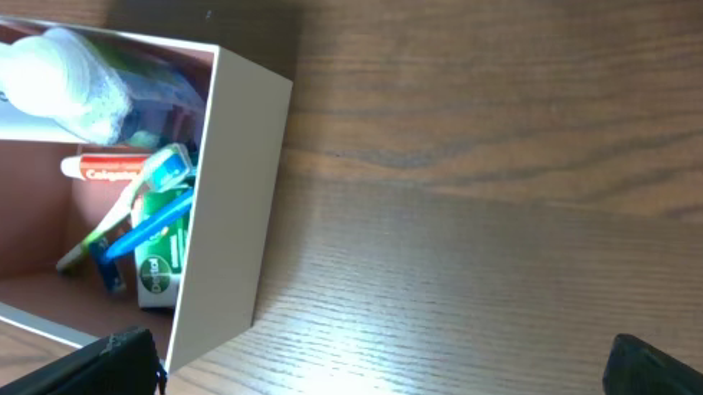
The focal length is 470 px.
Given 0.2 m, is the surface at (476, 262) nearer the camera than that? Reply YES or NO.

NO

How far is the surface at (613, 125) from where the picture was taken (meters)?

~0.27 m

distance from camera to the surface at (391, 316) (meters)?

~0.32 m

What's the depth of the surface at (242, 329) in this frame (meters)?

~0.35 m

How far does the surface at (117, 302) lie from the point of view of this shot (meters)?

~0.37 m

What's the straight distance from the surface at (613, 125) over to the surface at (117, 302) (meters)?

~0.37 m

What depth does the camera see the surface at (603, 280) at (meters)?

~0.28 m

